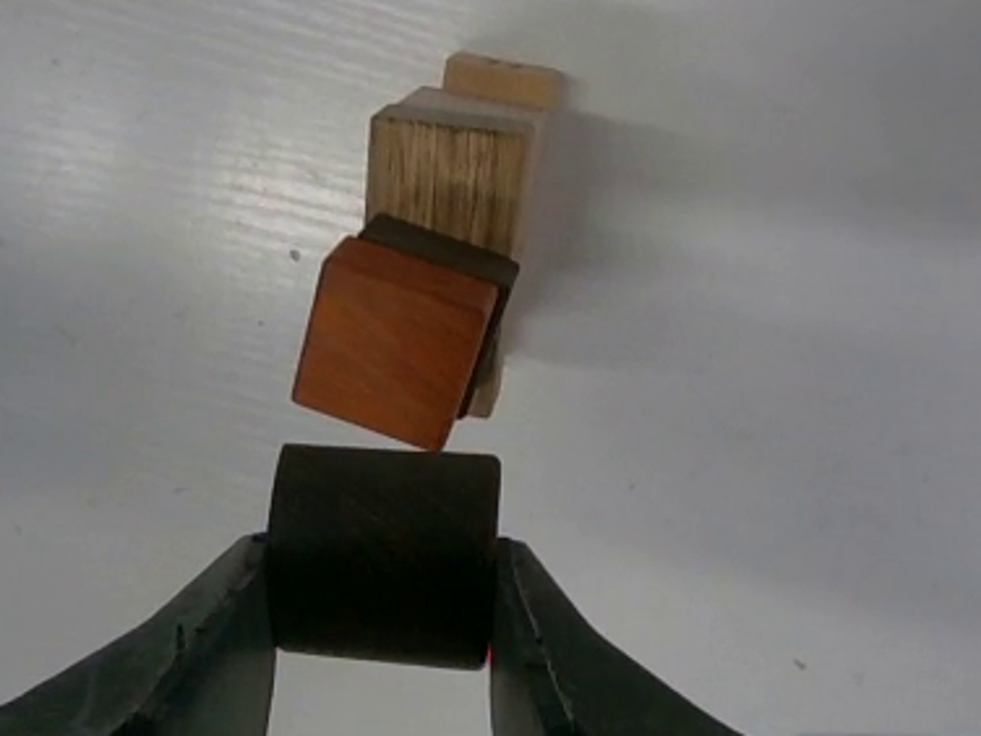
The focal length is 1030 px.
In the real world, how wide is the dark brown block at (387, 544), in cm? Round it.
3 cm
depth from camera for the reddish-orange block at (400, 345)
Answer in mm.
180 mm
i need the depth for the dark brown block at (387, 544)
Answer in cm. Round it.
13 cm
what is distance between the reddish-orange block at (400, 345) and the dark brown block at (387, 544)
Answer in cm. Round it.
6 cm
